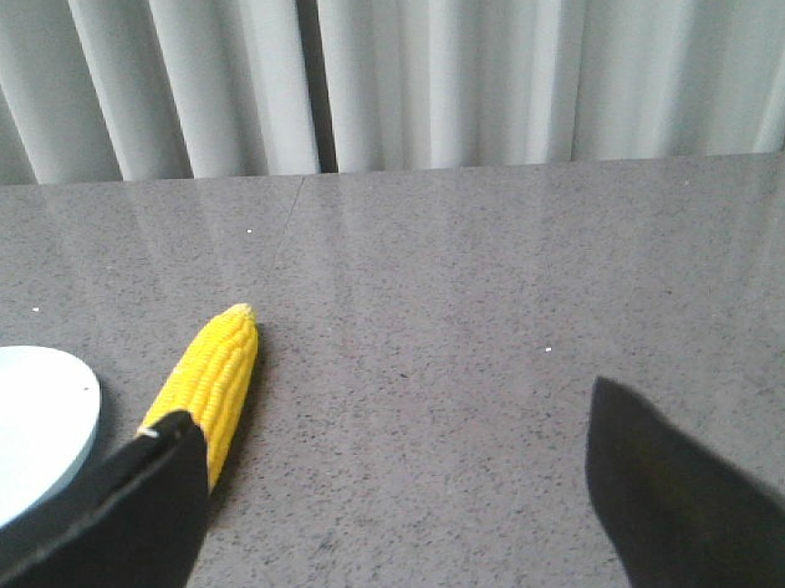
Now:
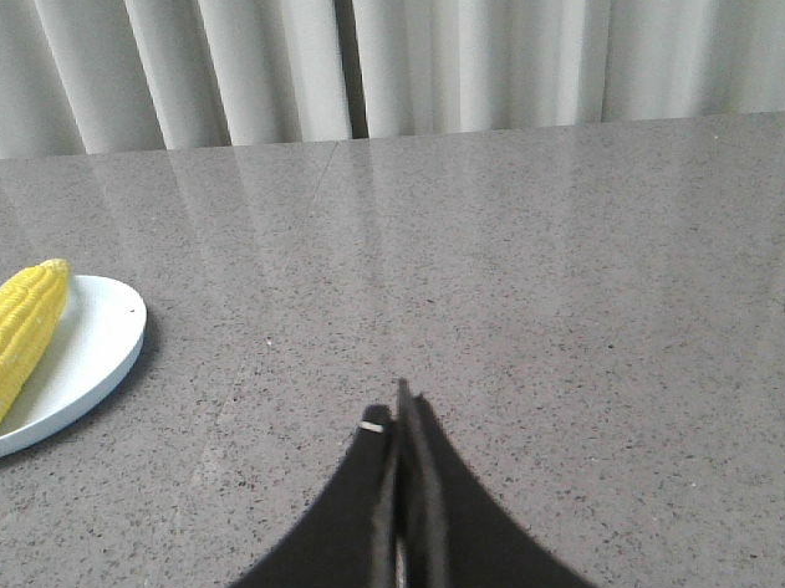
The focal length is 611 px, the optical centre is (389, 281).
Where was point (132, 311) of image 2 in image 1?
[86, 389]
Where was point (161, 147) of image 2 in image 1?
[117, 177]
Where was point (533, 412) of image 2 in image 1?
[512, 516]
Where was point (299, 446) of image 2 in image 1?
[266, 561]
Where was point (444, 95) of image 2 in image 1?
[414, 130]
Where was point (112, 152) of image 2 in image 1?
[65, 182]
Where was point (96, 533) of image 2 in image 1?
out of view
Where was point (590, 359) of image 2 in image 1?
[568, 450]
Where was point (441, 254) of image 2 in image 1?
[413, 317]
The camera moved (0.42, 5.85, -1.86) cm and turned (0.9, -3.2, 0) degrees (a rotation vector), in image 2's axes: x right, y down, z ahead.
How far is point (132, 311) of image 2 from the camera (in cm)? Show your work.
Match in image 1: (86, 389)
Lens distortion: small
Without the rotation = (86, 389) rotated by (-0.9, 3.2, 0) degrees = (127, 396)
Disparity in y = 396 − 311 = 85 px
Pixels from centre = 396 − 281 = 115 px
Depth = (focal length × move down − pixels from centre × move ahead) ÷ disparity = (611 × 5.85 − 115 × (-1.86)) ÷ 85 = (3574.35 − (-213.9)) ÷ 85 = 3788.25 ÷ 85 = 44.6 cm
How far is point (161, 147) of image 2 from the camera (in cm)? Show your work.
Match in image 1: (117, 177)
Lens distortion: small
Without the rotation = (117, 177) rotated by (-0.9, 3.2, 0) degrees = (158, 189)
Disparity in y = 189 − 147 = 42 px
Pixels from centre = 189 − 281 = -92 px
Depth = (focal length × move down − pixels from centre × move ahead) ÷ disparity = (611 × 5.85 − (-92) × (-1.86)) ÷ 42 = (3574.35 − 171.12) ÷ 42 = 3403.23 ÷ 42 = 81.0 cm
